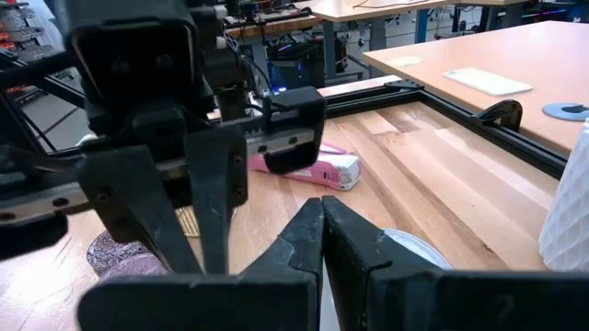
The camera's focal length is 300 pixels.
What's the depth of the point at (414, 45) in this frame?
roughly 0.860 metres
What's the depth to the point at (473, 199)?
roughly 0.316 metres
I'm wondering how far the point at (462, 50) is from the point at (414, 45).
roughly 0.134 metres
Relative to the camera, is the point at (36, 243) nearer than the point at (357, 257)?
no
